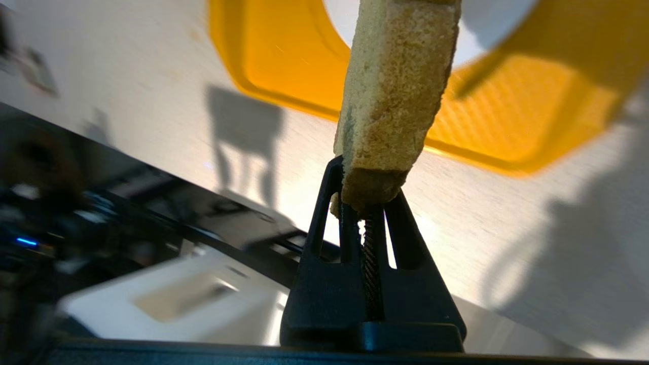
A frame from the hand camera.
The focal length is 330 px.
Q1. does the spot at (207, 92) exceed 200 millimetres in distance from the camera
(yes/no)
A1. Yes

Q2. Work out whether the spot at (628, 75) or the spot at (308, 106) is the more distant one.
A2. spot at (308, 106)

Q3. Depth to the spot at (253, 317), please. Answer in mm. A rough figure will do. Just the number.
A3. 438

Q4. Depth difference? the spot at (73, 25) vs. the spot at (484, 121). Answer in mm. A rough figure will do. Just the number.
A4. 237

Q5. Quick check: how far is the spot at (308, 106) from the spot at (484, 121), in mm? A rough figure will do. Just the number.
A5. 197

